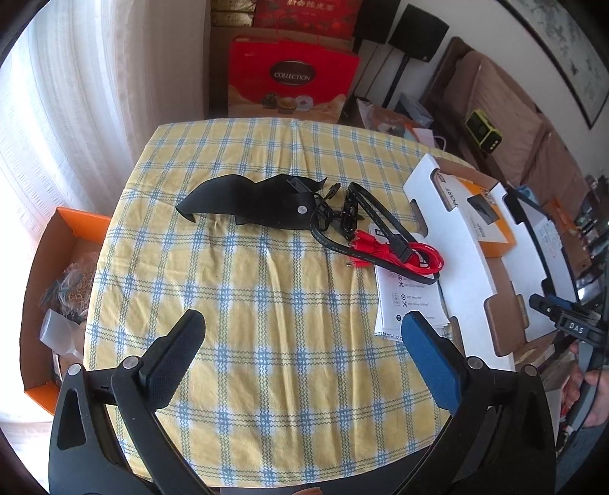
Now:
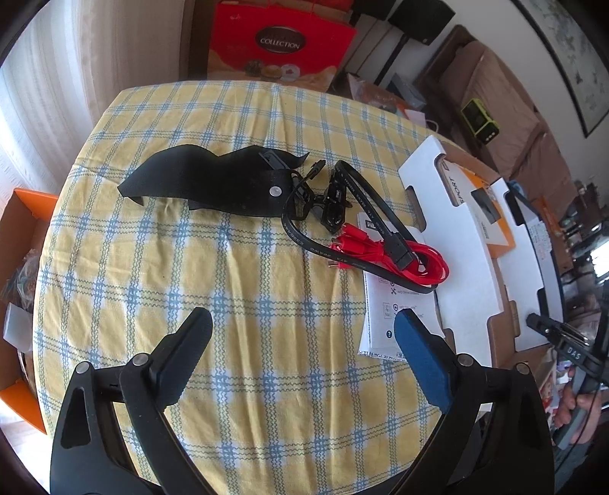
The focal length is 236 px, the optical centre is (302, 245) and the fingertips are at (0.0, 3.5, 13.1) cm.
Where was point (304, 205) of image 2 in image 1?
[325, 219]
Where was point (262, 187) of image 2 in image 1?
[292, 207]
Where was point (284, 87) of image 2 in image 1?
[301, 122]
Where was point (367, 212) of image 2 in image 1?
[375, 221]
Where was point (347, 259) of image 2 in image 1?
[360, 255]
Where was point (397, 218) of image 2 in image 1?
[403, 226]
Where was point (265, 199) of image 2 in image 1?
[294, 216]
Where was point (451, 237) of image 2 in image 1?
[448, 236]
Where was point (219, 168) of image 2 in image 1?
[257, 193]
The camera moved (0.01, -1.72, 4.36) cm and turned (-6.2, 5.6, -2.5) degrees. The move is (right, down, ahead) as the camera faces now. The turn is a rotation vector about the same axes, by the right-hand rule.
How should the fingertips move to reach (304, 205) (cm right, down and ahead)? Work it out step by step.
In image 1: (325, 219)
Lens distortion: too large to triangulate
Estimated depth ≈ 16.9 cm
Right of the camera = (x - centre x) · depth / focal length = (304 - 302) · 16.9 / 236 = 0.1 cm
Down from the camera = (y - centre y) · depth / focal length = (205 - 245) · 16.9 / 236 = -2.9 cm
From the fingertips = (right, down, depth) - fingertips = (0.1, -2.9, 16.9) - (0.0, 3.5, 13.1) = (0.1, -6.4, 3.8) cm
Is that point where the fingertips would close? no
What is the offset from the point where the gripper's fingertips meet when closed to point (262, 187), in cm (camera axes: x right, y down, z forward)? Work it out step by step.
In image 1: (292, 207)
Lens distortion: small
With the camera's turn undone = (292, 207) rotated by (6.2, -5.6, 2.5) degrees = (270, 179)
Disparity in x = 270 - 262 = 8 px, too small to triangulate
Estimated depth ≈ 16.0 cm
Right of the camera = (x - centre x) · depth / focal length = (262 - 302) · 16.0 / 236 = -2.7 cm
Down from the camera = (y - centre y) · depth / focal length = (187 - 245) · 16.0 / 236 = -3.9 cm
From the fingertips = (right, down, depth) - fingertips = (-2.7, -3.9, 16.0) - (0.0, 3.5, 13.1) = (-2.7, -7.4, 2.9) cm
Is that point where the fingertips would close? no
